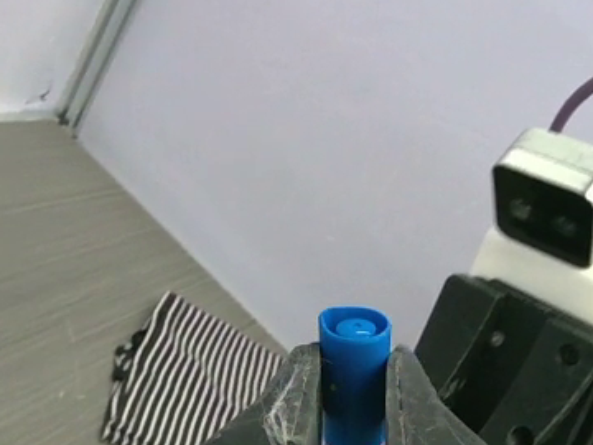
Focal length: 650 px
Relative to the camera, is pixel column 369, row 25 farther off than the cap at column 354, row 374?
yes
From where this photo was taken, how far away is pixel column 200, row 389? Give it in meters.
0.675 m
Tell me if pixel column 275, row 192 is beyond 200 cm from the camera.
no
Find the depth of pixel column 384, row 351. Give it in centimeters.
13.3 cm
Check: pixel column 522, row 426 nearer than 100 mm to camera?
no
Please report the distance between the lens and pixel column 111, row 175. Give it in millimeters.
916 mm
